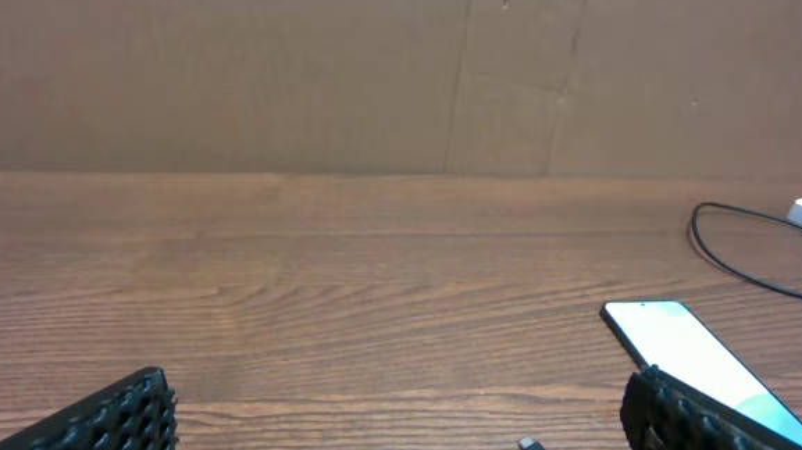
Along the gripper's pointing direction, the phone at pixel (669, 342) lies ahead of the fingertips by 20 cm.
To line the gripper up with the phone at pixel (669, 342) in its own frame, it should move 22 cm to the right and 16 cm down.
